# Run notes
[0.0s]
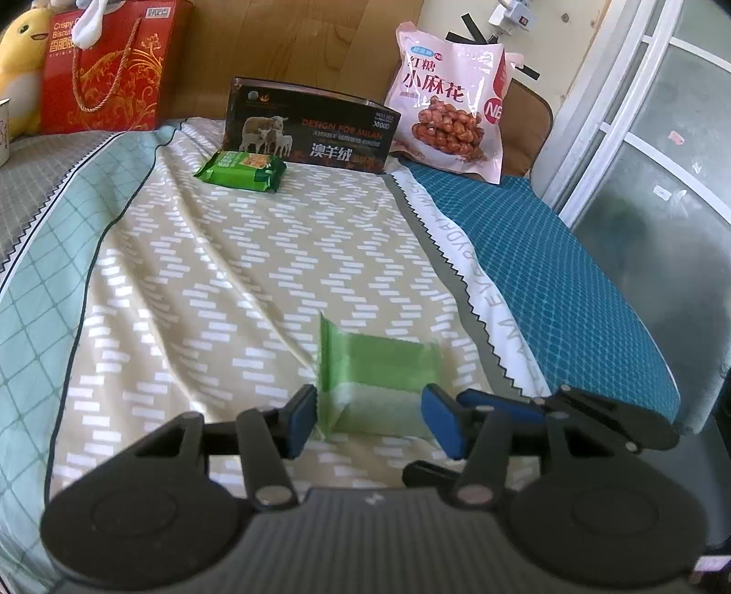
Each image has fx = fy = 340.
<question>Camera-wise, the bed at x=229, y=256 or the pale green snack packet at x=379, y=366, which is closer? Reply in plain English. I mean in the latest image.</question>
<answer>Weighing the bed at x=229, y=256 against the pale green snack packet at x=379, y=366 for camera distance, the nearer is the pale green snack packet.</answer>
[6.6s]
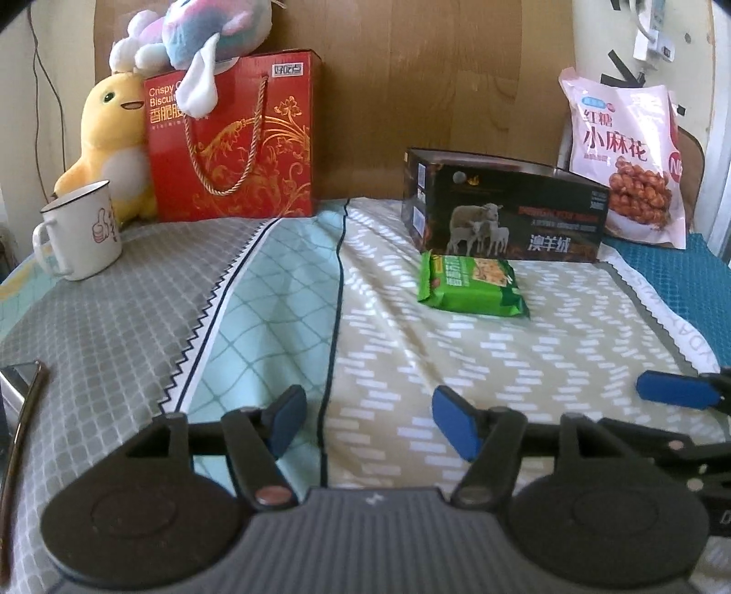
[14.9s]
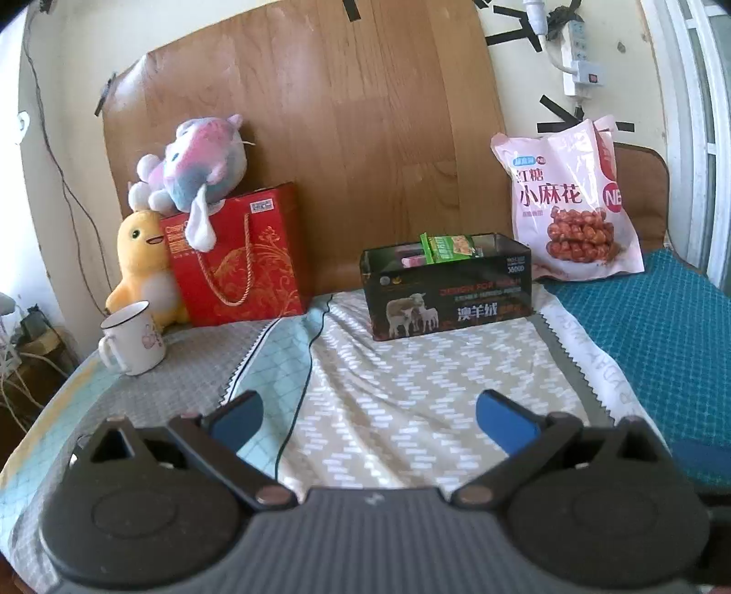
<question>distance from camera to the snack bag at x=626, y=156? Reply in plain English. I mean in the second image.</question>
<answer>Along the camera's viewing axis, the snack bag at x=626, y=156 is 0.317 meters out.</answer>
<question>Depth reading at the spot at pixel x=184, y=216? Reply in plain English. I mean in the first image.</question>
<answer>The range from the camera to the spot at pixel x=184, y=216 is 0.215 meters.</answer>
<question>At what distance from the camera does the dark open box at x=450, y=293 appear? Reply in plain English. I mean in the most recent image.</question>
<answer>Looking through the camera, the dark open box at x=450, y=293 is about 0.378 meters away.</answer>
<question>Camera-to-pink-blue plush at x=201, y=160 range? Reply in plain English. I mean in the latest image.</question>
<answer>The camera is separated from the pink-blue plush at x=201, y=160 by 0.395 meters.</answer>
